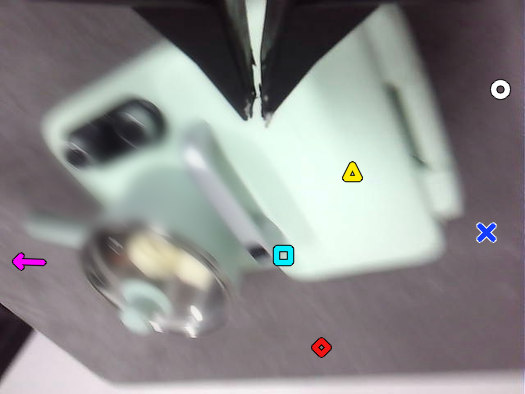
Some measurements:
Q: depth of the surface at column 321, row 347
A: Seen from the camera, the surface at column 321, row 347 lies at a depth of 65.2 cm.
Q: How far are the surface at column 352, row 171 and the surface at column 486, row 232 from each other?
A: Taking depth into account, the surface at column 352, row 171 and the surface at column 486, row 232 are 22.4 cm apart.
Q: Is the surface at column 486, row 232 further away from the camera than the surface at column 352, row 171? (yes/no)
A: yes
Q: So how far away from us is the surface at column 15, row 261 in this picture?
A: From where the picture was taken, the surface at column 15, row 261 is about 70.9 cm away.
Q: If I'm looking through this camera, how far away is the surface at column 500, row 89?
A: The camera is separated from the surface at column 500, row 89 by 32.2 cm.
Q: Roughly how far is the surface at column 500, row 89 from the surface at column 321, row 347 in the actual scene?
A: The direct distance between the surface at column 500, row 89 and the surface at column 321, row 347 works out to 49.3 cm.
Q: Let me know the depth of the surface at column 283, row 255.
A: The surface at column 283, row 255 appears at a camera distance of 38.6 cm.
